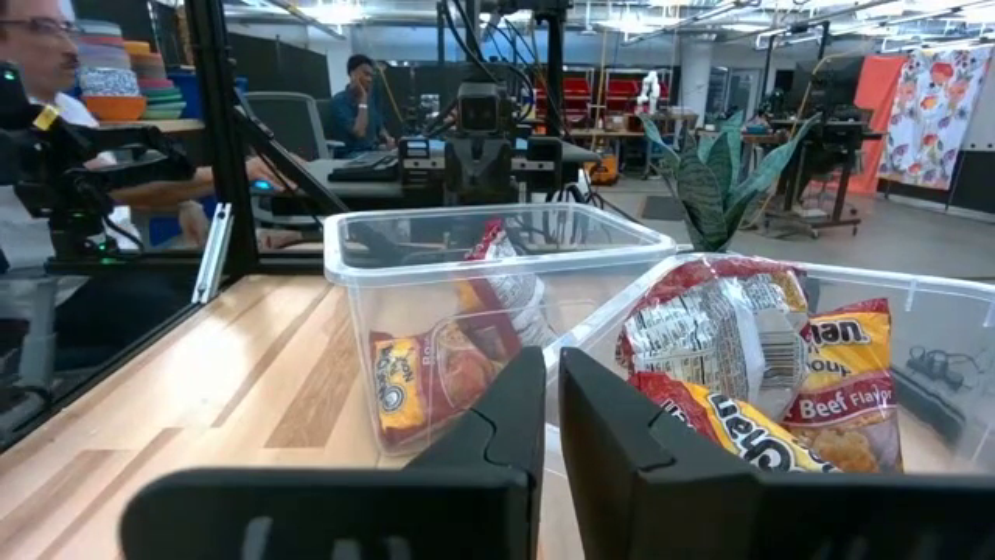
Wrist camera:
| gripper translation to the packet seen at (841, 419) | right by 164 millimeters, down by 101 millimeters and forward by 122 millimeters |
